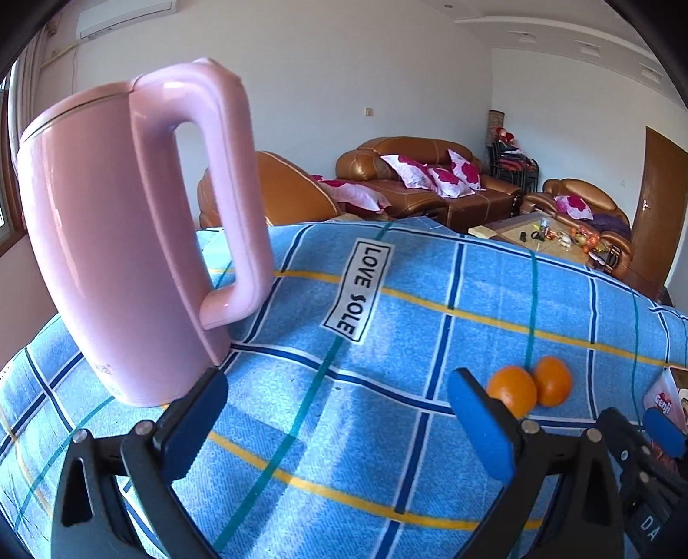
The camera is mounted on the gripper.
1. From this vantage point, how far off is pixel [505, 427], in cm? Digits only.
6.3
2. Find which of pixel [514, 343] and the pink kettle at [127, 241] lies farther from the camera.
pixel [514, 343]
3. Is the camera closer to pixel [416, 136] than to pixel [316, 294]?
No
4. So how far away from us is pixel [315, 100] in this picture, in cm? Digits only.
186.0
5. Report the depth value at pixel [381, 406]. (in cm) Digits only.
15.4
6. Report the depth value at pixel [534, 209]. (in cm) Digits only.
242.5
